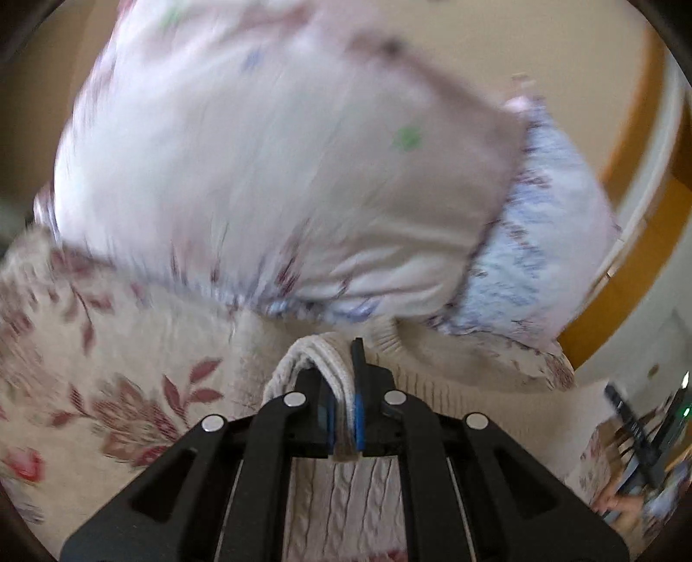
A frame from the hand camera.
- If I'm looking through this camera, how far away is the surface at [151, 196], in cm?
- Roughly 15.6 cm.
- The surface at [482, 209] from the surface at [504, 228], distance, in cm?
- Somewhere around 8.7 cm.
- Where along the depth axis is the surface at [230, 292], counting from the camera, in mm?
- 229 mm, roughly.
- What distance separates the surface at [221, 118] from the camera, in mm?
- Its depth is about 144 mm.
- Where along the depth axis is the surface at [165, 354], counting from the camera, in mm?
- Around 181 mm.
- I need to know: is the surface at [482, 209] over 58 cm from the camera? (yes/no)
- no
